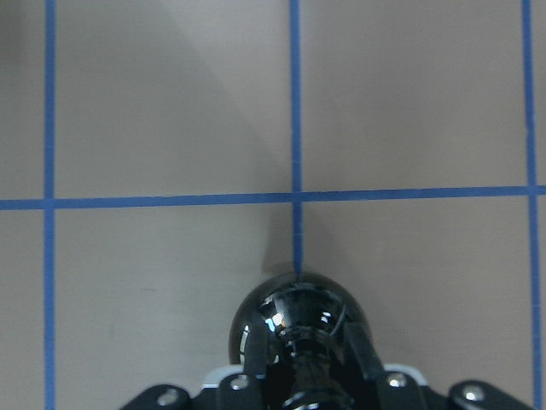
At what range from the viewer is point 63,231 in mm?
385

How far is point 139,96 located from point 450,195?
33.0 centimetres

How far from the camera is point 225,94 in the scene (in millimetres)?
395

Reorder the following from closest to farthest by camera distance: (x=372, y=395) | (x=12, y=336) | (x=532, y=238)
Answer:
(x=372, y=395)
(x=12, y=336)
(x=532, y=238)

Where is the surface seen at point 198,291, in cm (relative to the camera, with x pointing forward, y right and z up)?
(39.0, -7.7, -8.6)

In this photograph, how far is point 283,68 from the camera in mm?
399

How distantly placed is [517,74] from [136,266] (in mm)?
437

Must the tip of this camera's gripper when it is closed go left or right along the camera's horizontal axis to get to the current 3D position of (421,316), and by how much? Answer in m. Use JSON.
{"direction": "right", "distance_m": 0.136}

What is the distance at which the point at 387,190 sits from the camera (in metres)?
0.40

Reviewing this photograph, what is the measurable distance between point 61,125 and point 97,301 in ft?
0.58

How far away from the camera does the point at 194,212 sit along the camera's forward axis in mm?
392

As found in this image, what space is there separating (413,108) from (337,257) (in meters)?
0.17

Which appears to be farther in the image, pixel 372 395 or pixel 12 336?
pixel 12 336

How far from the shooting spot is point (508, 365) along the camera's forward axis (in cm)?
40.4

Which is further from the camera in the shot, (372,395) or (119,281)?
(119,281)

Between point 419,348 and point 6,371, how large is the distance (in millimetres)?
407

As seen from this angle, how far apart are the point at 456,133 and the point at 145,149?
317 mm

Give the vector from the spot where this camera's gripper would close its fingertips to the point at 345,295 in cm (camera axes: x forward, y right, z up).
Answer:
(4.5, 2.4, 1.1)

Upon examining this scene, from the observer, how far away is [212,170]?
39.3 cm

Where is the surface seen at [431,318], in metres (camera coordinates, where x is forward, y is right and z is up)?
(0.401, 0.157, -0.116)

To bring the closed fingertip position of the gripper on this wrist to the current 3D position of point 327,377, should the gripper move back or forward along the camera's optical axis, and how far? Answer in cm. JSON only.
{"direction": "back", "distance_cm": 2.1}

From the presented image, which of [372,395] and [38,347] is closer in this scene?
[372,395]

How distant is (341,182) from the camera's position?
0.40m

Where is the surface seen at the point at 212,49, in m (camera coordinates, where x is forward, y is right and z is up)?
(0.396, -0.065, 0.155)

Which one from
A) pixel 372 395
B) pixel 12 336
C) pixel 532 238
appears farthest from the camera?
pixel 532 238

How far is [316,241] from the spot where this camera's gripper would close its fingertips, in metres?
0.24

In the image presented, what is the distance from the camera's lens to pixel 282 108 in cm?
39.8
